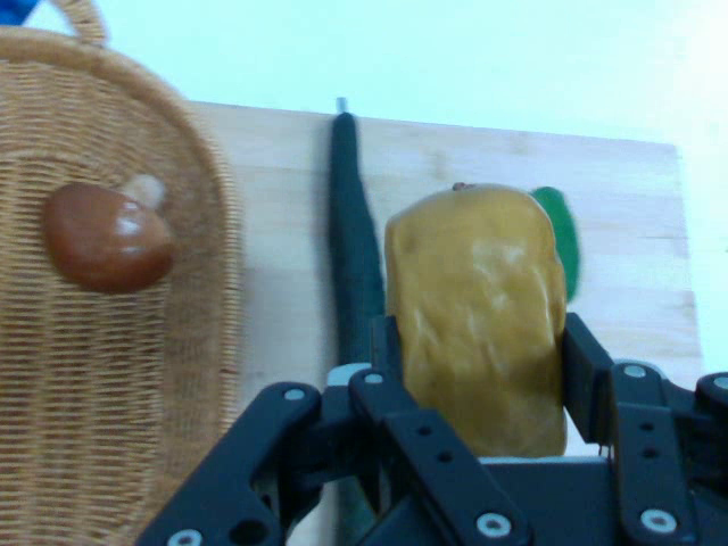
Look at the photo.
(1) Depth estimate for the cucumber located at [355, 267], please. In cm, please.
Solution: 43.9
(2) Is the basket located at [115, 432] at a shallower depth than point [393, 94]?
Solution: yep
(3) Point [365, 278] nearer to the lens than the mushroom located at [108, 238]?
Solution: nope
(4) the depth at the board located at [286, 228]? In cm, please.
Solution: 46.7
(5) Estimate the true distance between the board located at [286, 228] and the yellow-brown bell pepper located at [478, 308]. In cm, please.
Solution: 30.5
